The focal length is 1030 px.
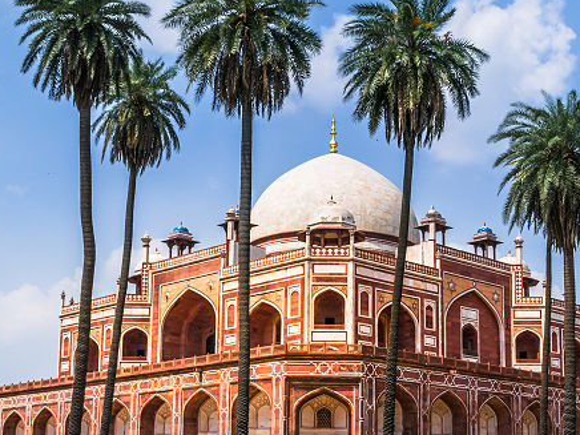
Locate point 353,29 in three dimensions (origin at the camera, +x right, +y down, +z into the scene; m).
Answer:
(1.88, -5.57, 30.56)

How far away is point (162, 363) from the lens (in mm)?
46602

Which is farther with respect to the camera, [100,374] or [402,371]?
[100,374]

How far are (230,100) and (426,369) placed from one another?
17513mm

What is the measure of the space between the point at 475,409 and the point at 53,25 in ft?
80.1

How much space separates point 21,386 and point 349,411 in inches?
873

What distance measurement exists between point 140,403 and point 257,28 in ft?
76.8

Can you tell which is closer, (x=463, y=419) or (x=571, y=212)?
(x=571, y=212)

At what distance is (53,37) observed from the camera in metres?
32.3

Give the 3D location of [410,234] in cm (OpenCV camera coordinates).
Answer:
(685, 98, 5813)

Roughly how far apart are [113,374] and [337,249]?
17.5 m

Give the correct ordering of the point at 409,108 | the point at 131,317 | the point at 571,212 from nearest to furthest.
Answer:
the point at 409,108
the point at 571,212
the point at 131,317

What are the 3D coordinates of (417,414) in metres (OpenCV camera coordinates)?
(5.25, 8.14, 42.07)

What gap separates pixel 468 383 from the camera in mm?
44643

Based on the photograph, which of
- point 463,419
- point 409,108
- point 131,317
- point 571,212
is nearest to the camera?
point 409,108

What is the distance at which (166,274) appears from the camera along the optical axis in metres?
58.6

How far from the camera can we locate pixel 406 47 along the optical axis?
30059mm

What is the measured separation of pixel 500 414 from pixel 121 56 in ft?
81.2

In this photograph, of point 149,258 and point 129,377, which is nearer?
point 129,377

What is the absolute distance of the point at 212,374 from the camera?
44090 mm

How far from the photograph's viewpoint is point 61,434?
170 ft

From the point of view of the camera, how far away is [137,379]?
47918mm

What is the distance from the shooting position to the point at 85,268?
3187 centimetres
